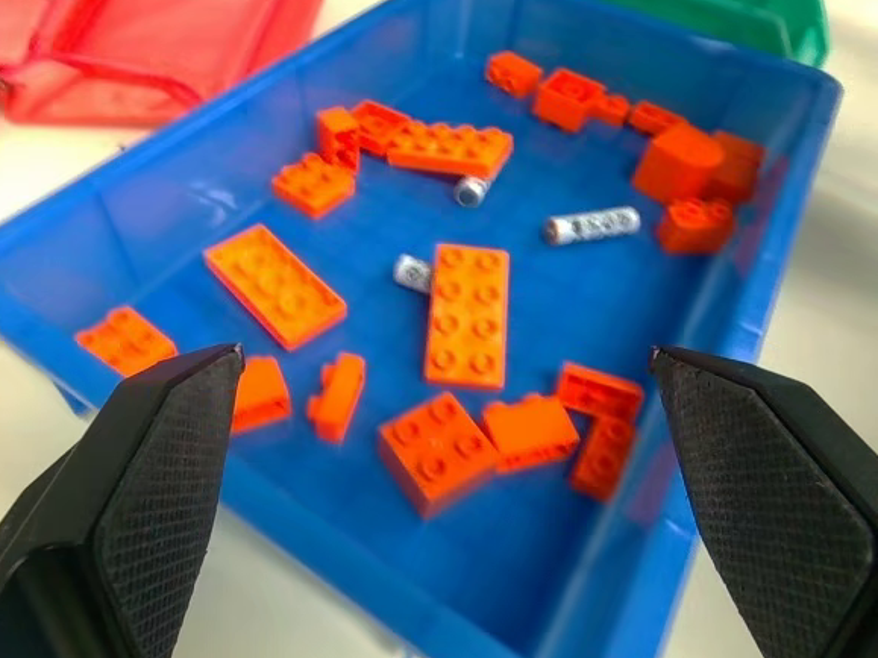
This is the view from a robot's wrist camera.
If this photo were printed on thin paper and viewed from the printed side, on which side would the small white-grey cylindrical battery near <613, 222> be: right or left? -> right
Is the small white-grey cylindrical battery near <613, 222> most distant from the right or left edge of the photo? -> left
